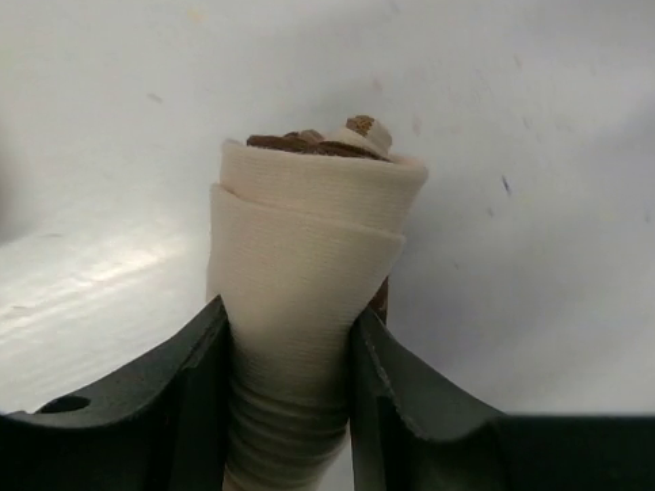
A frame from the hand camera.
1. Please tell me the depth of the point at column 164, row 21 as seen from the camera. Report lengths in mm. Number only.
238
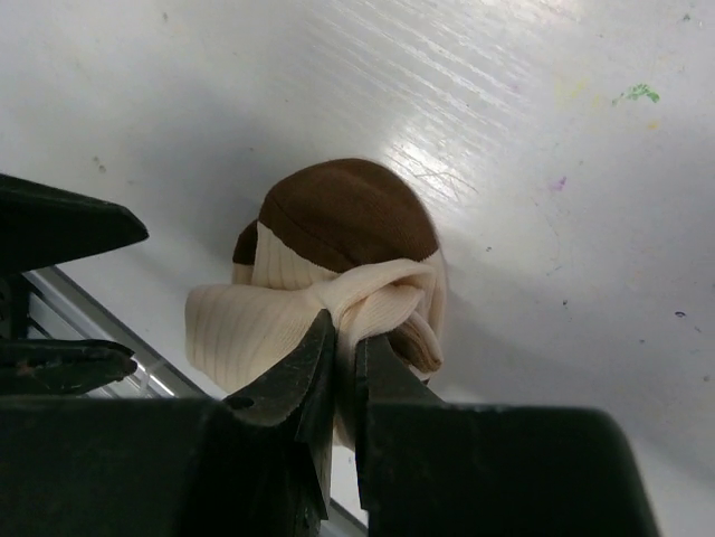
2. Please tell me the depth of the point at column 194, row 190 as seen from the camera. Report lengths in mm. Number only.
193
